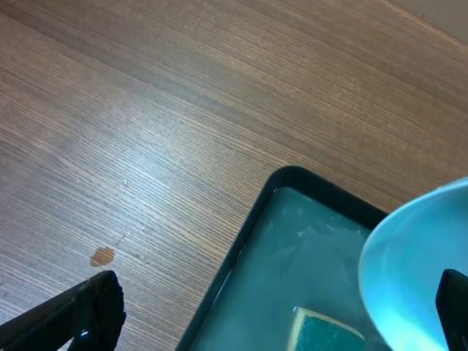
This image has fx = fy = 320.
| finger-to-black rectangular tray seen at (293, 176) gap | 20.0 cm |
